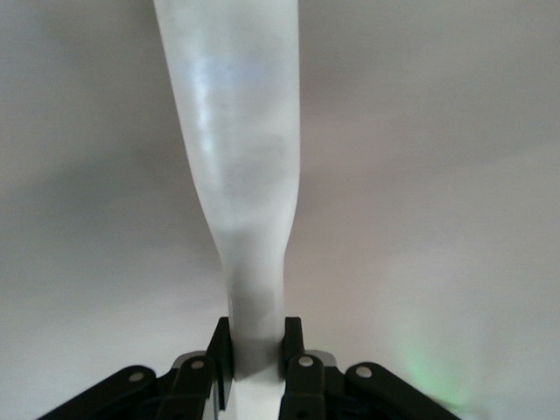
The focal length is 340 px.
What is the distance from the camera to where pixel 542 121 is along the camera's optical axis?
20.3 centimetres

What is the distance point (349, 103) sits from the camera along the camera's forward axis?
0.620ft

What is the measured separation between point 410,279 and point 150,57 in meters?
0.27

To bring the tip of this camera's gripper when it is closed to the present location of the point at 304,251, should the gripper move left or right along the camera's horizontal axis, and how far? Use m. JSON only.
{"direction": "right", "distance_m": 0.028}

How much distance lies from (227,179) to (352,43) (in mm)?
100

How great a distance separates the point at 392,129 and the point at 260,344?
14.3 centimetres

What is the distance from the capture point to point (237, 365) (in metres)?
0.15

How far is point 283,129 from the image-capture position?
13.1 cm

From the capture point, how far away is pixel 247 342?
0.15 meters

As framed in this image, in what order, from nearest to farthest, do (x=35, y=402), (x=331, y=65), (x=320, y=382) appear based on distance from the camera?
(x=320, y=382) < (x=331, y=65) < (x=35, y=402)

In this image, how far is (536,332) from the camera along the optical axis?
0.37 metres

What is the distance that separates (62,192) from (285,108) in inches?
6.83

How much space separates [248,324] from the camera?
5.71 inches

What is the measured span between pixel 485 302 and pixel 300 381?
298 millimetres

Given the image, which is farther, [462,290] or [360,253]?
[462,290]

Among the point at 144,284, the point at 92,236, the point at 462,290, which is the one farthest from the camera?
the point at 462,290

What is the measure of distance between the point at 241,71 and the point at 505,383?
0.54 metres

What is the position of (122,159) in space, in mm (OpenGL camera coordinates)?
(-98, 32, -207)

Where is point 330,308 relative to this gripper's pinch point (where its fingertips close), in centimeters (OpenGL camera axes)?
(5.6, -3.2, -15.5)

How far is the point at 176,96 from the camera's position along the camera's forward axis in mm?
129

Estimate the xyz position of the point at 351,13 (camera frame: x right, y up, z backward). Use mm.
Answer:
(33, 95, -161)

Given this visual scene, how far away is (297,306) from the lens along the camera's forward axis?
31.1cm

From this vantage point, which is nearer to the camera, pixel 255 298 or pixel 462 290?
pixel 255 298

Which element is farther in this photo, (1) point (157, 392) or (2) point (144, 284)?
(2) point (144, 284)

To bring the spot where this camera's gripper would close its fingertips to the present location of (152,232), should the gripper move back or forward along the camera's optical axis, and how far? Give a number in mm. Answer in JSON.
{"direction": "forward", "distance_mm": 86}

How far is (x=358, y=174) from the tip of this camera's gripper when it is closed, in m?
0.12

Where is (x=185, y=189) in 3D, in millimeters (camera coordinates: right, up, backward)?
(-63, 14, -223)
